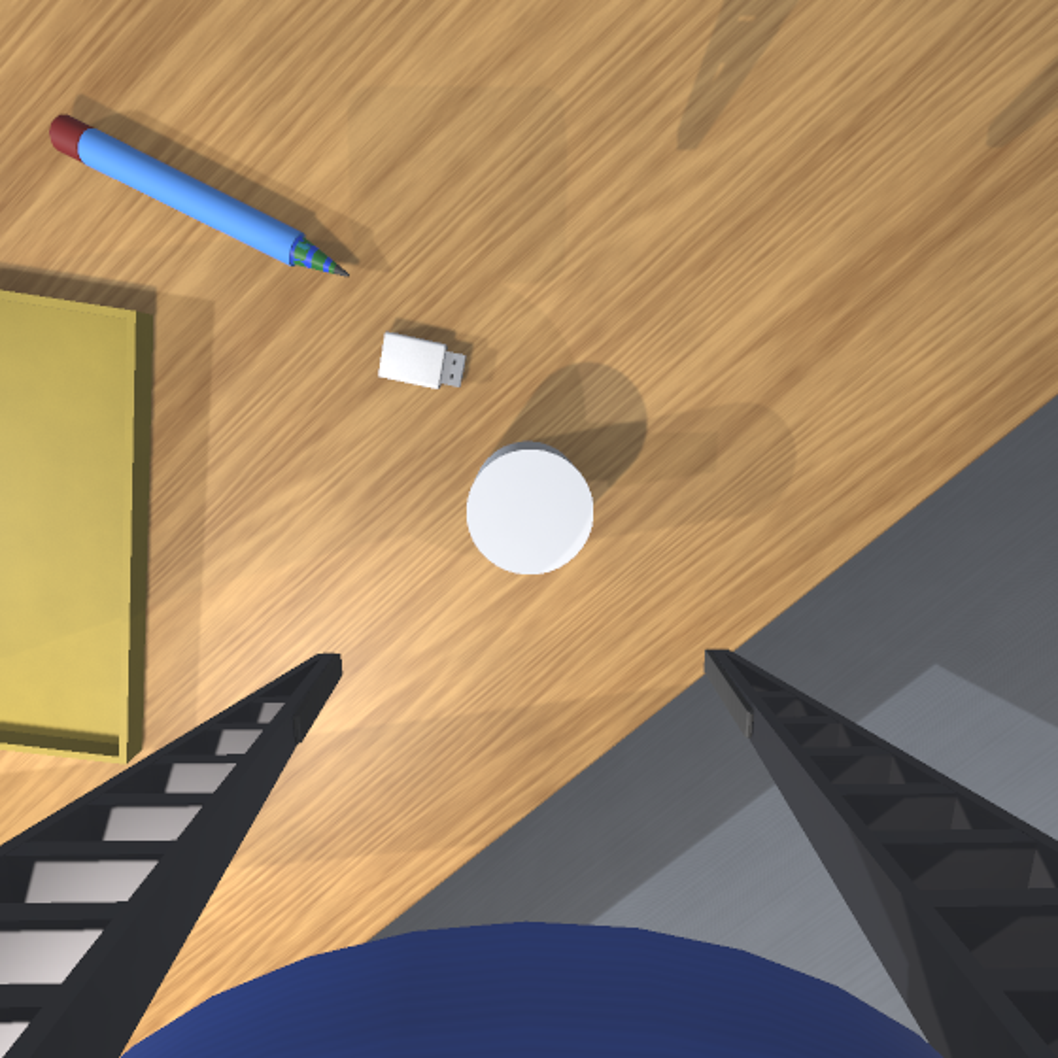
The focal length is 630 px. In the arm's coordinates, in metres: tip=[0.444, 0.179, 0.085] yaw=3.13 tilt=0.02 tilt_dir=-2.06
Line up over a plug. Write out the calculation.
Plug: pixel (420, 361)
Where the gripper would land: (519, 540)
Gap right in the picture: about -0.042 m
Gap up in the picture: about 0.073 m
Picture right, in the arm's axes = (cos(yaw), sin(yaw)) = (cos(3.13), sin(3.13)) = (-1.000, 0.012)
Picture up, in the arm's axes = (-sin(yaw), cos(yaw)) = (-0.012, -1.000)
Move = gap right * picture right + gap up * picture up = -0.042 * (-1.000, 0.012) + 0.073 * (-0.012, -1.000) = (0.041, -0.074) m
Target = tip + move = (0.444, 0.179) + (0.041, -0.074) = (0.485, 0.105) m
Length of the move = sqrt(0.041^2 + (-0.074)^2) = 0.085 m
Lined up to begin with (within 0.02 m)? 0.085 >= 0.02, so no
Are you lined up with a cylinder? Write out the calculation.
Cylinder: pixel (529, 509)
Where the gripper would land: (519, 540)
Gap right in the picture: about 0.005 m
Gap up in the picture: about 0.013 m
Picture right, in the arm's axes = (cos(yaw), sin(yaw)) = (cos(3.13), sin(3.13)) = (-1.000, 0.012)
Picture up, in the arm's axes = (-sin(yaw), cos(yaw)) = (-0.012, -1.000)
Move = gap right * picture right + gap up * picture up = 0.005 * (-1.000, 0.012) + 0.013 * (-0.012, -1.000) = (-0.005, -0.013) m
Target = tip + move = (0.444, 0.179) + (-0.005, -0.013) = (0.439, 0.166) m
Length of the move = sqrt((-0.005)^2 + (-0.013)^2) = 0.014 m
Lined up (within 0.02 m)? 0.014 < 0.02, so yes
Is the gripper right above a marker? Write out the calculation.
Marker: pixel (187, 195)
Where the gripper would land: (519, 540)
Gap right in the picture: about -0.131 m
Gap up in the picture: about 0.137 m
Picture right, in the arm's axes = (cos(yaw), sin(yaw)) = (cos(3.13), sin(3.13)) = (-1.000, 0.012)
Picture up, in the arm's axes = (-sin(yaw), cos(yaw)) = (-0.012, -1.000)
Move = gap right * picture right + gap up * picture up = -0.131 * (-1.000, 0.012) + 0.137 * (-0.012, -1.000) = (0.129, -0.139) m
Target = tip + move = (0.444, 0.179) + (0.129, -0.139) = (0.573, 0.040) m
Length of the move = sqrt(0.129^2 + (-0.139)^2) = 0.190 m
Lined up (within 0.02 m)? 0.190 >= 0.02, so no
